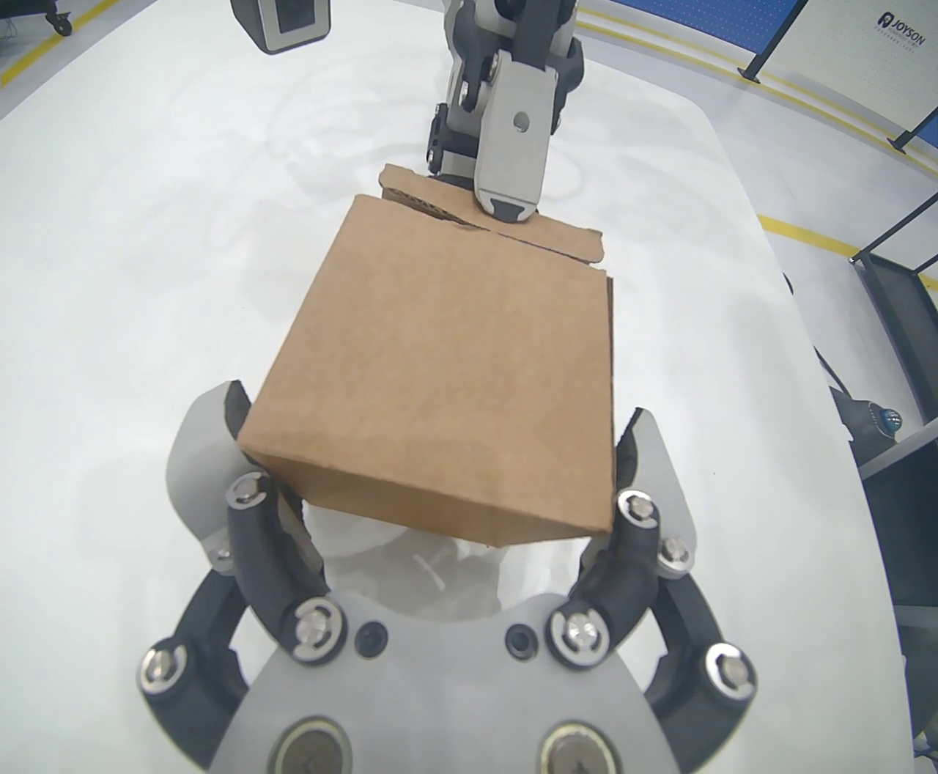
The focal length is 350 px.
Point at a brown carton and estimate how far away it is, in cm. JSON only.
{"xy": [437, 388], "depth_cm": 8.2}
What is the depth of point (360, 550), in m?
0.134
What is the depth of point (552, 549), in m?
0.148
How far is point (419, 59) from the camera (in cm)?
30.0
